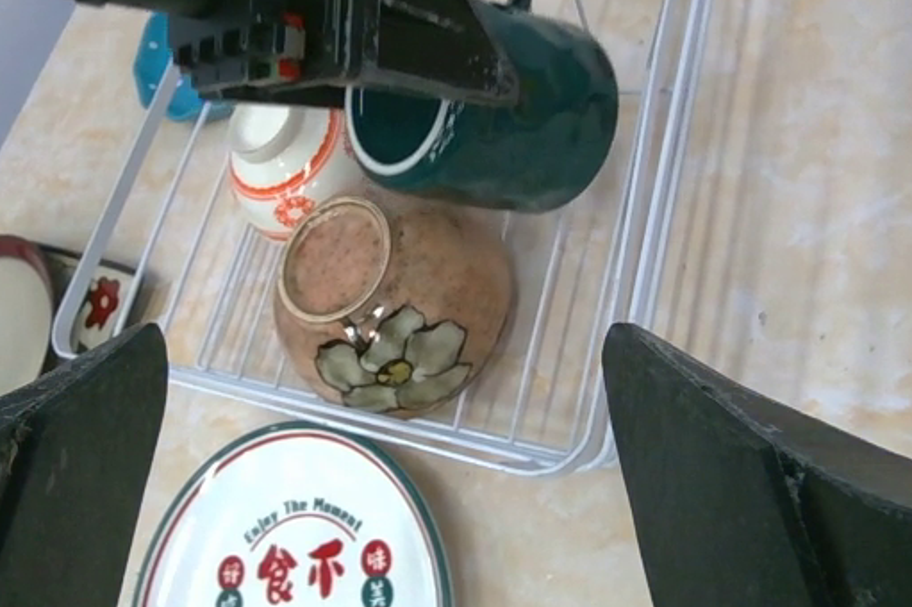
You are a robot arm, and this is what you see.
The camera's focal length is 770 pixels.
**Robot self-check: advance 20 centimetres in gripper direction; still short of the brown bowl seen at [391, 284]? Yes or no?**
no

